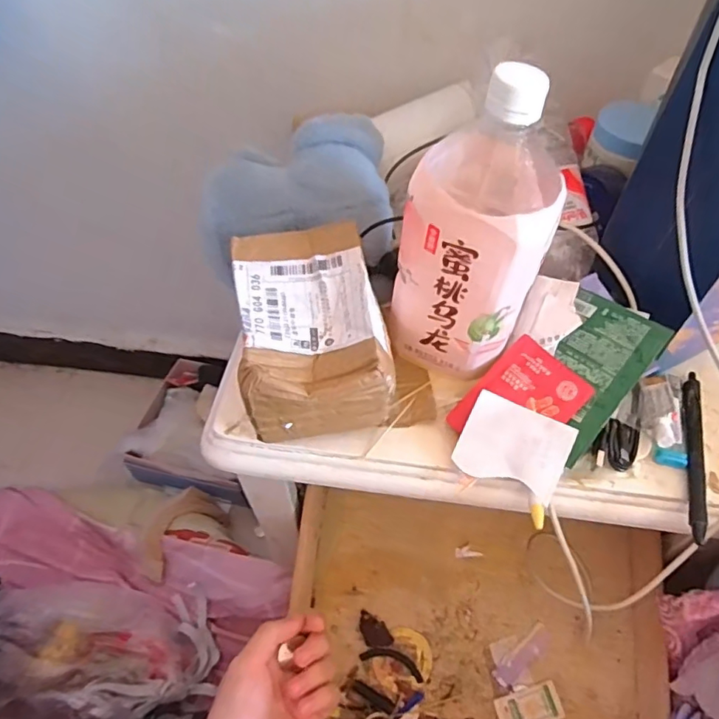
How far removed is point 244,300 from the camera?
35.7cm

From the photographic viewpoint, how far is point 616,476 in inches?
14.10

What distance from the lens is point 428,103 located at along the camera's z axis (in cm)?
50.6

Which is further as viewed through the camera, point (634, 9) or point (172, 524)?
point (172, 524)

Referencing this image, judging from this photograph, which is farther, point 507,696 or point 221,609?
point 221,609

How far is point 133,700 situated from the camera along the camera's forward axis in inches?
22.80

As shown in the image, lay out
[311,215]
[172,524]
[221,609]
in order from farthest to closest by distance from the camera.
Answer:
[172,524], [221,609], [311,215]

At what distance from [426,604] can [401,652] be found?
0.050 metres

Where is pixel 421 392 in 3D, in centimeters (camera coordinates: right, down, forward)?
(4.9, 2.7, 40.3)

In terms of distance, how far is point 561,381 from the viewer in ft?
1.195

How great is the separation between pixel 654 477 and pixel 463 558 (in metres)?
0.232

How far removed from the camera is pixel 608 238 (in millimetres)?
409

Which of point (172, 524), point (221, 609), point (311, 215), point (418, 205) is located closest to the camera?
point (418, 205)

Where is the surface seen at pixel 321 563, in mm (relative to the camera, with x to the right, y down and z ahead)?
(-36, 212, 541)

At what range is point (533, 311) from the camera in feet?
1.290

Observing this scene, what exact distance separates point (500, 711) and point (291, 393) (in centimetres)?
37.9

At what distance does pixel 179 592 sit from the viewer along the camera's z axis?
700 mm

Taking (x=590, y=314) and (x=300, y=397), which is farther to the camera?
(x=590, y=314)

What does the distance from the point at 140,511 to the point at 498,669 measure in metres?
0.548

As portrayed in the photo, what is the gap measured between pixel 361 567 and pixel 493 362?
0.281 m

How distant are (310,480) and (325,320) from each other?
0.120 m

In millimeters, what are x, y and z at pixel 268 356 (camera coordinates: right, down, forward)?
(-55, 0, 342)

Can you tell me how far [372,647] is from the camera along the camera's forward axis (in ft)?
1.670
